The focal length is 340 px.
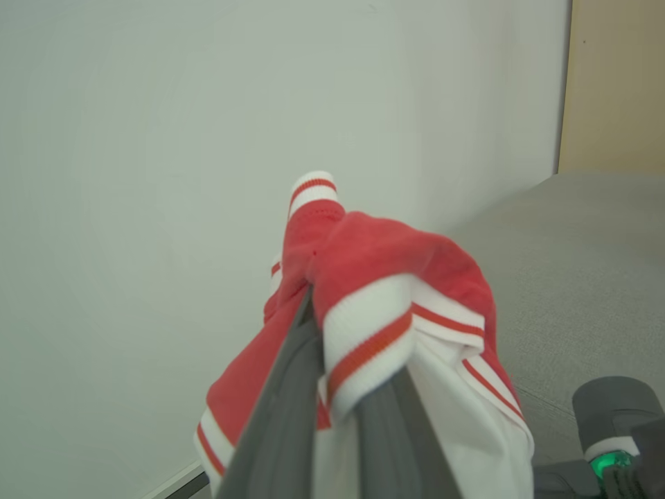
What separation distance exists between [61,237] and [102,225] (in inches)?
2.14

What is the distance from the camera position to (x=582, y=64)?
3.505ft

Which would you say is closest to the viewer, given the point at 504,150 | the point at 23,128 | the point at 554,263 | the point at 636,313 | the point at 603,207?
the point at 23,128

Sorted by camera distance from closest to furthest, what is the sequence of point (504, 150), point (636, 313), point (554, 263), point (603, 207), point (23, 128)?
point (23, 128), point (636, 313), point (554, 263), point (603, 207), point (504, 150)

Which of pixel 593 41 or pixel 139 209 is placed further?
pixel 593 41

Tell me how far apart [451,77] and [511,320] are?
0.701 meters

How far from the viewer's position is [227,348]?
669 mm

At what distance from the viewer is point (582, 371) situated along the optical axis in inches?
17.08

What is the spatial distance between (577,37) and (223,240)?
1254 mm

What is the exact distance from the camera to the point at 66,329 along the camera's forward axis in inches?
19.36

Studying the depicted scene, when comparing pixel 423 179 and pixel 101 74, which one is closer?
pixel 101 74

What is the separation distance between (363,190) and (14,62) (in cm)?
63.1

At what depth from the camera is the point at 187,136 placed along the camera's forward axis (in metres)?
0.552

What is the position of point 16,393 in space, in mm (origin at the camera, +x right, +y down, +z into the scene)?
(-458, 208, 461)

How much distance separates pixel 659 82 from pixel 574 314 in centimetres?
90.3

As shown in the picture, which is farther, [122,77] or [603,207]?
[603,207]

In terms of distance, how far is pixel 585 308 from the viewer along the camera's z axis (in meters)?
0.540

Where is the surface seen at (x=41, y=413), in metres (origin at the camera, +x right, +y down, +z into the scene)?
(-0.443, 0.249, 0.485)

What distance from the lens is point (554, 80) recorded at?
124.1 centimetres

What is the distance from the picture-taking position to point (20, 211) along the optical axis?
43.6 centimetres

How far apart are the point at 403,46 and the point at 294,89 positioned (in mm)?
326

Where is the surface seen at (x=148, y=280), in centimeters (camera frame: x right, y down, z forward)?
(-30.3, 5.1, 55.5)

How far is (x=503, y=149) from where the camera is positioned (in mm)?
1194
